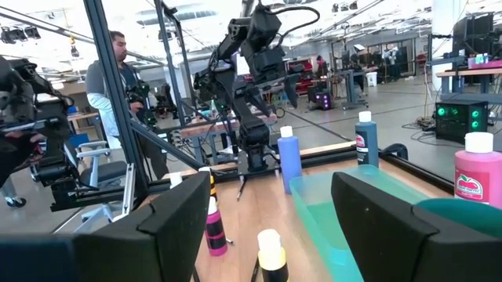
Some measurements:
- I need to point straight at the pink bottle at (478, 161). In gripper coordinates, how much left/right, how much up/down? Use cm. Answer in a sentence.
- Aligning the claw with the pink bottle at (478, 161) in the gripper frame takes 28.6 centimetres to the right and 8.7 centimetres down.
